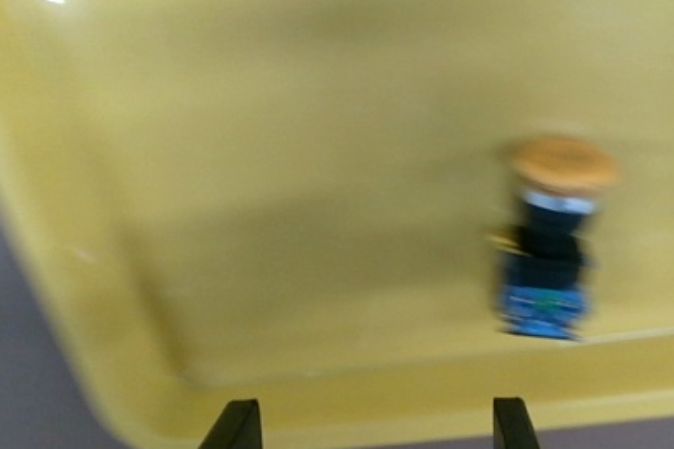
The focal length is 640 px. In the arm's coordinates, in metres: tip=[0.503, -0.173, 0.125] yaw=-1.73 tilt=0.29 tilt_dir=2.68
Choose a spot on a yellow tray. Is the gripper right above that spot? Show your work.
Yellow tray: at (242, 48)
Going straight down, the gripper lands at: (416, 214)
Offset right in the picture ≈ -0.070 m
Offset up in the picture ≈ 0.073 m
Picture right, in the arm's axes = (cos(yaw), sin(yaw)) = (cos(-1.73), sin(-1.73)) = (-0.159, -0.987)
Picture up, in the arm's axes = (-sin(yaw), cos(yaw)) = (0.987, -0.159)
Move = offset right · picture right + offset up · picture up = -0.070 · (-0.159, -0.987) + 0.073 · (0.987, -0.159) = (0.083, 0.057) m
Target = tip + move = (0.503, -0.173) + (0.083, 0.057) = (0.586, -0.116) m
Distance to move = √(0.083² + 0.057²) = 0.101 m
Lined up (within 0.02 m)? 0.101 ≥ 0.02, so no
